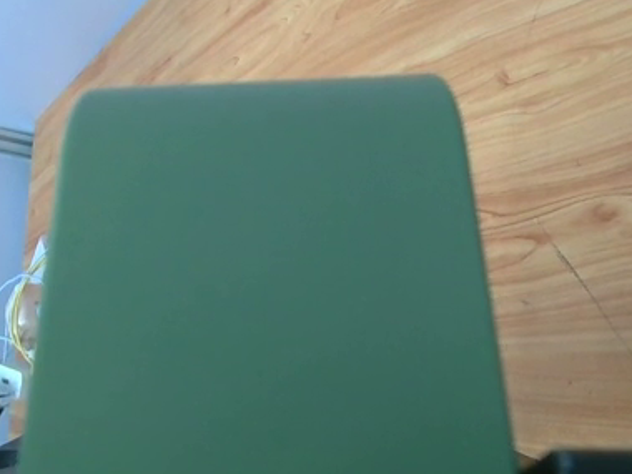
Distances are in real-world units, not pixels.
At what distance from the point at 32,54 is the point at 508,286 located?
694 millimetres

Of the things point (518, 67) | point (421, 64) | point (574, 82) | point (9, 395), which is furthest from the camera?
point (9, 395)

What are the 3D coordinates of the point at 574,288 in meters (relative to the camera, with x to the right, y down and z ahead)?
(0.103, 0.021, 0.266)

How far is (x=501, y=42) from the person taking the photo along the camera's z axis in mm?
312

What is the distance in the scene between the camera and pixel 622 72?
26.5cm

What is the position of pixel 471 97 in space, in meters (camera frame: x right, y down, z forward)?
(0.075, -0.067, 0.321)

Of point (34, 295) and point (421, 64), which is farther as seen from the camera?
point (34, 295)

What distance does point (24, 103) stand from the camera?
89.6 centimetres

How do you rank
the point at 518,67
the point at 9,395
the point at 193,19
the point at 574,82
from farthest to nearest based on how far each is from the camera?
the point at 9,395, the point at 193,19, the point at 518,67, the point at 574,82

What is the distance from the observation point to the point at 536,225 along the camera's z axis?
0.284 m

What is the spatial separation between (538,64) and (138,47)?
0.486 metres

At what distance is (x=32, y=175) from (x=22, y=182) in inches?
2.63

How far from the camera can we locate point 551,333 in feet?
0.889

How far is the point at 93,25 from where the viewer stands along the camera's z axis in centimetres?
72.4

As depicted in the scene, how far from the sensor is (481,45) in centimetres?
32.2

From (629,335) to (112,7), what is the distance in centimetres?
62.8

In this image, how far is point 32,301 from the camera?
69.8cm

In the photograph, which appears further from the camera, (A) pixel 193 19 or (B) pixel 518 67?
(A) pixel 193 19

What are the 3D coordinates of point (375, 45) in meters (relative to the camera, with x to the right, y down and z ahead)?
(0.034, -0.111, 0.382)

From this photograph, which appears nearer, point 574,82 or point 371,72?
point 574,82

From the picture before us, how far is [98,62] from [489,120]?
1.923 ft

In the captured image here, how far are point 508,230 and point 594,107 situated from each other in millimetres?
61

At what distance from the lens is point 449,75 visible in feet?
1.095
